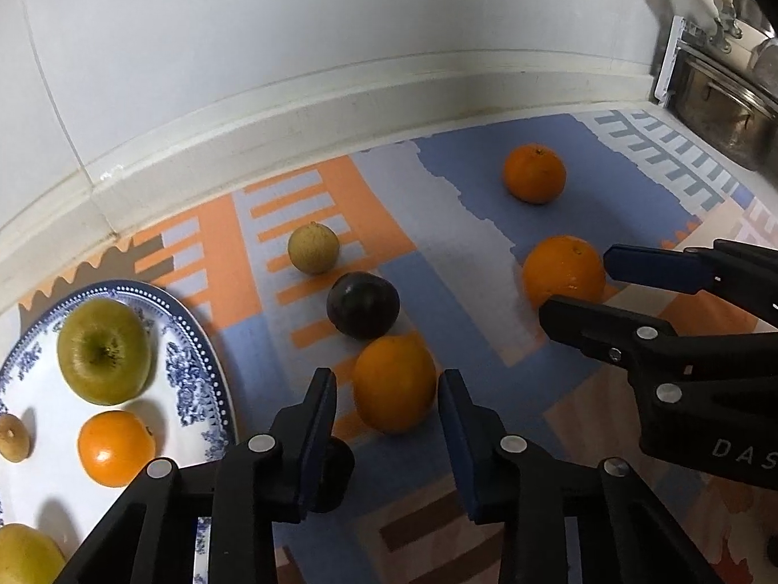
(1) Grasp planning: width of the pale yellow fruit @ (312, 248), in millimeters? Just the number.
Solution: 25
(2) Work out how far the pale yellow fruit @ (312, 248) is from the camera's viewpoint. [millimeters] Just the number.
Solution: 165
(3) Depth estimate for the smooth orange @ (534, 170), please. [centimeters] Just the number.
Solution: 19.0
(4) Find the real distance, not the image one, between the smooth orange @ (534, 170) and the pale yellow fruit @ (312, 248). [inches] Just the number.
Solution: 5.4
